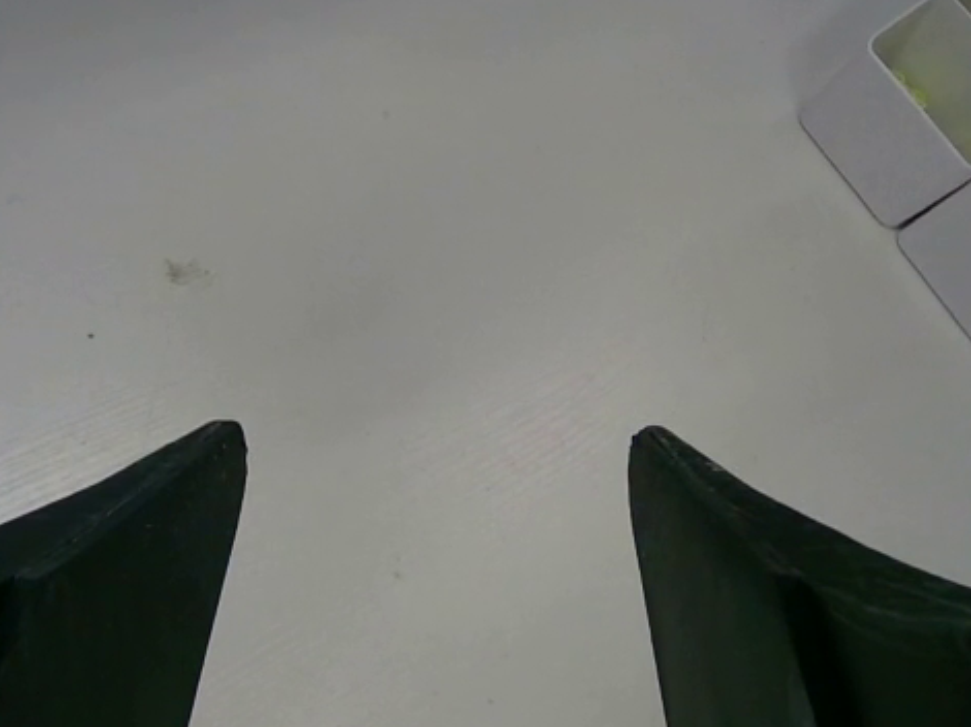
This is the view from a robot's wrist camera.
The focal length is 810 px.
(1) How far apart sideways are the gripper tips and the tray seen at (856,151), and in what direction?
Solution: Right 0.236 m.
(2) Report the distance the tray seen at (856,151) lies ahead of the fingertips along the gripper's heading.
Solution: 0.309 m.
